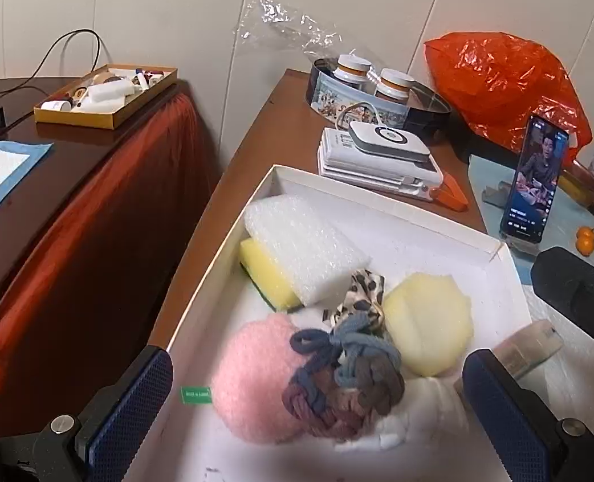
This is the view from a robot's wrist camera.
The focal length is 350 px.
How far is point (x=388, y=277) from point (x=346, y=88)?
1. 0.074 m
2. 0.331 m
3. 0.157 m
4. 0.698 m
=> 2
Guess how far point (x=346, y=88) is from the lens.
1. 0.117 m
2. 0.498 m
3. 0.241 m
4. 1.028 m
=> 2
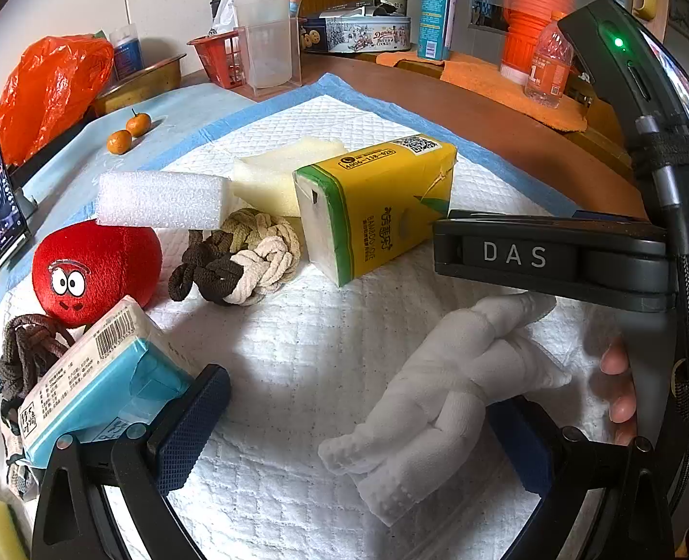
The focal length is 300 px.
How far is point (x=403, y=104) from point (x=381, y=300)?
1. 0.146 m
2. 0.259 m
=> 2
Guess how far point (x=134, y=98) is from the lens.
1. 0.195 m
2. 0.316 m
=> 2
